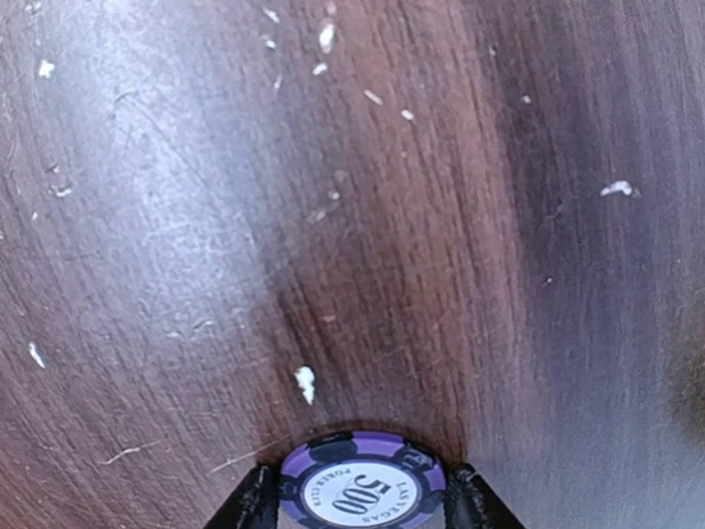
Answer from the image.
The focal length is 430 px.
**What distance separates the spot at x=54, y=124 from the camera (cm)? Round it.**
6 cm.

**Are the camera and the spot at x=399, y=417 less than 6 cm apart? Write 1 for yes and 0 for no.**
0

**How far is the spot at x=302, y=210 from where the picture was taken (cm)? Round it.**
7 cm.

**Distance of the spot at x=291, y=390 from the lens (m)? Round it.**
0.08 m.

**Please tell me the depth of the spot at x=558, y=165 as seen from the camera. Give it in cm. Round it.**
6 cm.

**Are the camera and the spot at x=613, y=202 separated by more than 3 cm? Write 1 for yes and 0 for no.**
1

